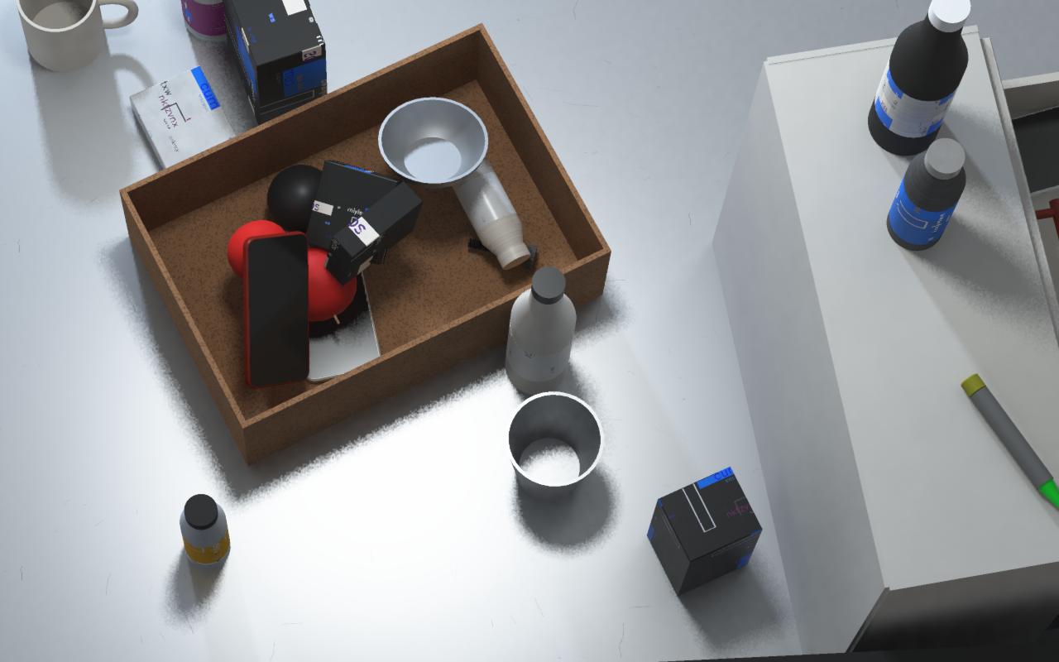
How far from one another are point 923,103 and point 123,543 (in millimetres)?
889

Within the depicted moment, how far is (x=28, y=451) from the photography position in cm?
292.3

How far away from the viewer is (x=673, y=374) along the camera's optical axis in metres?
2.977

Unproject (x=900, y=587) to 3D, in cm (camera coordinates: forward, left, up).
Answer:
(247.3, -29.5, -20.4)

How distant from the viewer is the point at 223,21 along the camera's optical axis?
9.941ft

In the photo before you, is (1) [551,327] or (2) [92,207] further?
(2) [92,207]

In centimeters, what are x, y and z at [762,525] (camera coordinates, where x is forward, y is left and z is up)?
(293.2, -22.0, -18.4)

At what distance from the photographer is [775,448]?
112.57 inches

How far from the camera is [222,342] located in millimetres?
2964

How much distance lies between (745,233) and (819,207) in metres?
0.264

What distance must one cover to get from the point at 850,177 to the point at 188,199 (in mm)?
708

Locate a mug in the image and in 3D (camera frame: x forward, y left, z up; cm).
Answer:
[69,30], at (296.5, 43.9, 28.7)

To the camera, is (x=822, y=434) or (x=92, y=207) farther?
(x=92, y=207)

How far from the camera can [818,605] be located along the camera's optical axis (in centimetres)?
277.1

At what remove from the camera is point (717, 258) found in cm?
300.5

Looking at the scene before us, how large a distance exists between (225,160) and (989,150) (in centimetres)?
75.0

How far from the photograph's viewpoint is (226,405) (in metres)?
2.862

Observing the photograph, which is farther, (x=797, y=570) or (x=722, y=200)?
(x=722, y=200)
